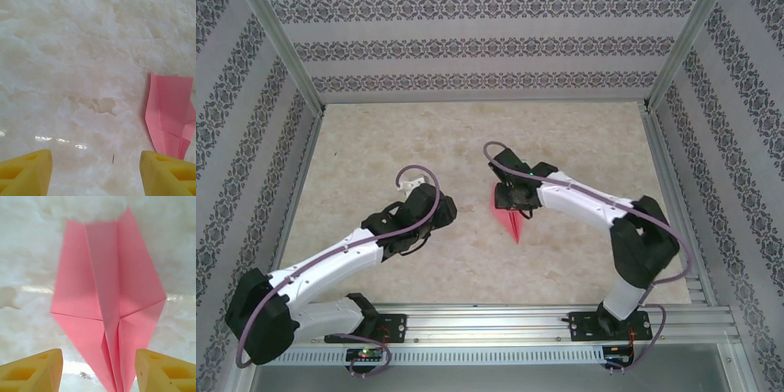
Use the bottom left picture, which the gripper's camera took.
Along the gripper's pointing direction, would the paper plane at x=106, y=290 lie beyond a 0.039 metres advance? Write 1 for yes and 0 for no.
1
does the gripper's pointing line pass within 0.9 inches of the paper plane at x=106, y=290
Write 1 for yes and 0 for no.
1
